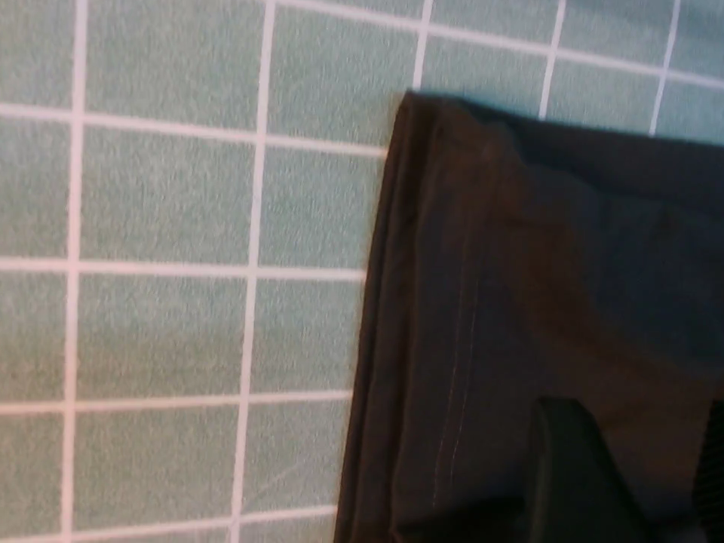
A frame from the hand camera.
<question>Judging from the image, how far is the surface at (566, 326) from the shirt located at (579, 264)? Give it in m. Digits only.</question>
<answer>0.022</answer>
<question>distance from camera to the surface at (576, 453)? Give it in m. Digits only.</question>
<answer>0.091</answer>
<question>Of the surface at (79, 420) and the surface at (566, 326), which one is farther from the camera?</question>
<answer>surface at (566, 326)</answer>
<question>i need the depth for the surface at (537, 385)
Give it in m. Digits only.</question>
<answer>0.236</answer>
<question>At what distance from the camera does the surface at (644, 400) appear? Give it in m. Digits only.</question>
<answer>0.251</answer>
